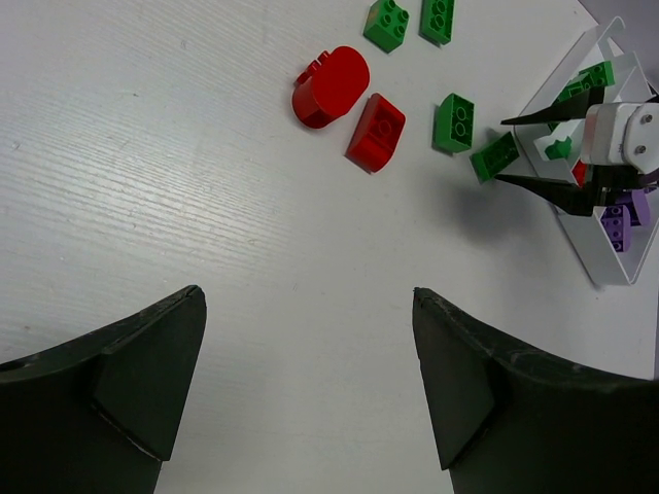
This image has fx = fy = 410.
Q1. Tell me: which way should the gripper move sideways to line up with the red lego near <372, 148>, left or right?
A1. Right

Q2. Express, in the camera's frame, the shift needed to bring the red lego near <372, 148> to the location of the small green lego near <385, 28>: left/right, up/down, forward/back.
A2. 1.4 cm right, 10.8 cm up, 1.3 cm forward

